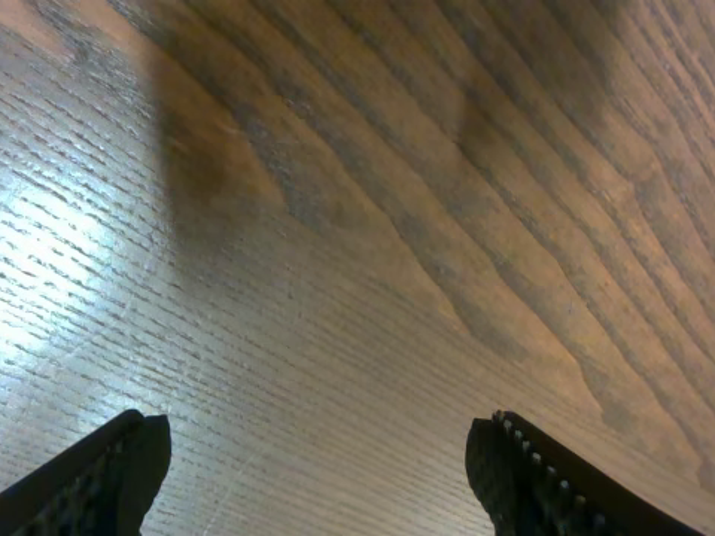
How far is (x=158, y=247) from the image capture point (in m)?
0.126

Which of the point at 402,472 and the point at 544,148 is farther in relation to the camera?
the point at 402,472

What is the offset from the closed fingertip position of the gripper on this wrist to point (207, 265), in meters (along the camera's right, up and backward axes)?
(-0.034, 0.035, -0.037)

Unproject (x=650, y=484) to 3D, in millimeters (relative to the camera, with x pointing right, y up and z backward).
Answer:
(137, -102, -236)

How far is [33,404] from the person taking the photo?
0.133 m

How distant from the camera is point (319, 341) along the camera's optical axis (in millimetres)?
152

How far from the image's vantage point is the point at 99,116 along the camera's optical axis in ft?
0.359

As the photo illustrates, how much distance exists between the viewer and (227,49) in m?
0.112

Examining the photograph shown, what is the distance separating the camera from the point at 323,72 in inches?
4.74

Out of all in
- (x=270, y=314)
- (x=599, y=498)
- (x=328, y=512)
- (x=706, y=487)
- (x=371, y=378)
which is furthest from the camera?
(x=706, y=487)

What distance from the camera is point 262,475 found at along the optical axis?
16.8cm

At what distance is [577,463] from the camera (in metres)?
0.075

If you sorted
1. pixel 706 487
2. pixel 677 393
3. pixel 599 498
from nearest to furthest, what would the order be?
1. pixel 599 498
2. pixel 677 393
3. pixel 706 487

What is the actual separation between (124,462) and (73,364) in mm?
66

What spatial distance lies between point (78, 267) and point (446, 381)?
0.405 feet

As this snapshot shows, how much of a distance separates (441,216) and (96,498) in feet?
0.367

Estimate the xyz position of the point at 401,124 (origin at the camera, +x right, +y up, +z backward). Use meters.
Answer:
(0.012, 0.039, -0.132)

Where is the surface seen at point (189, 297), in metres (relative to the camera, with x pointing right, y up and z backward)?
(-0.048, -0.008, -0.134)

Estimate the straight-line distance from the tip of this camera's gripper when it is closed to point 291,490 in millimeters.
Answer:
94

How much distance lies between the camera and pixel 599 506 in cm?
6.3

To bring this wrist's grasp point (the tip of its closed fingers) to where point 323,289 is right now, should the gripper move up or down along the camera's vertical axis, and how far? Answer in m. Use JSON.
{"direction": "up", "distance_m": 0.027}

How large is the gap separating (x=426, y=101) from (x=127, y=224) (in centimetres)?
8.5

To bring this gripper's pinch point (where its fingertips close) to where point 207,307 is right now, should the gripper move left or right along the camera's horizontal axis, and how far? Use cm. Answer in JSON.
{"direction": "left", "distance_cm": 3.5}

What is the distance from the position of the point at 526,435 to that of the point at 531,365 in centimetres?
10.4

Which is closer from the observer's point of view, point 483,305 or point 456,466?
point 483,305

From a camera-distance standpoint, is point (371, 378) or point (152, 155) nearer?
point (152, 155)

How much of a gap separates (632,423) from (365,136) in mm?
174
